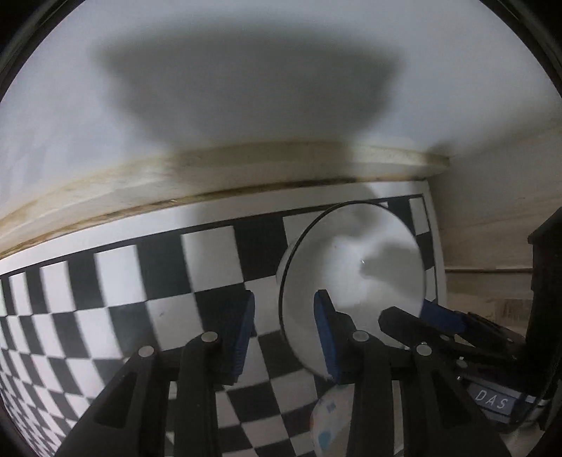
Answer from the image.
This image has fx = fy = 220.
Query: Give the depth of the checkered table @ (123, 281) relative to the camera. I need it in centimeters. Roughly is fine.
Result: 12 centimeters
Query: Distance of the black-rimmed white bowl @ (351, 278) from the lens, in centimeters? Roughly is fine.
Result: 16 centimeters
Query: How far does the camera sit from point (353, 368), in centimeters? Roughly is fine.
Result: 6 centimeters
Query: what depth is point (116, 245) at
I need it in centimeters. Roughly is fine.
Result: 13 centimeters
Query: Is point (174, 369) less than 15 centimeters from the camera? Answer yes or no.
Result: Yes
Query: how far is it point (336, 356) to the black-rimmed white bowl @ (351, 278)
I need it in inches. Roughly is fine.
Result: 4 inches
